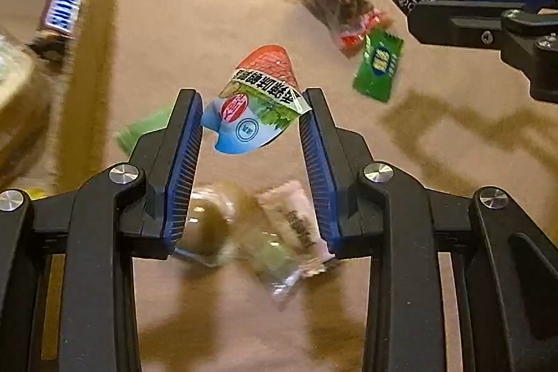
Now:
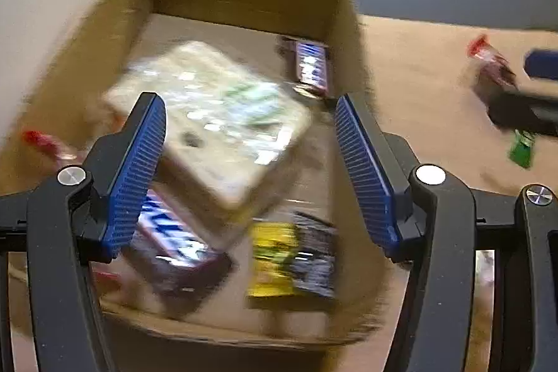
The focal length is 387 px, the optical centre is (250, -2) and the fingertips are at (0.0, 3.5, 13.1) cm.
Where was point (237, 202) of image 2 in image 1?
out of view
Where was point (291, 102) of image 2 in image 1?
[16, 54]
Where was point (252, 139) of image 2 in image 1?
out of view
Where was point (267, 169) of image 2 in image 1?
out of view
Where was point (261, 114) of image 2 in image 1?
out of view
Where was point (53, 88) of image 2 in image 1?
out of view
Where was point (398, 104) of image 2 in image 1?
[193, 36]
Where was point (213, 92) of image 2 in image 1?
out of view
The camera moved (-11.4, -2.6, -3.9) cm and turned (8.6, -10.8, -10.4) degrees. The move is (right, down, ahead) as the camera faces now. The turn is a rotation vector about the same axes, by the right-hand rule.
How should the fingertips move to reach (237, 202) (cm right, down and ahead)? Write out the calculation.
In image 1: out of view, so can't triangulate
Depth by eye ~ 16.6 cm
Right of the camera ~ -0.6 cm
Down from the camera ~ 9.7 cm
From the fingertips = (right, down, depth) - fingertips = (-0.6, 9.7, 16.6) - (0.0, 3.5, 13.1) = (-0.6, 6.2, 3.5) cm
Is that point where the fingertips would close? no
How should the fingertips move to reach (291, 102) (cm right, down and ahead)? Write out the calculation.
In image 1: (16, 54)
Lens distortion: too large to triangulate
Depth by eye ~ 22.1 cm
Right of the camera ~ 2.4 cm
Down from the camera ~ 6.1 cm
From the fingertips = (right, down, depth) - fingertips = (2.4, 6.1, 22.1) - (0.0, 3.5, 13.1) = (2.4, 2.6, 9.0) cm
Is that point where the fingertips would close? no
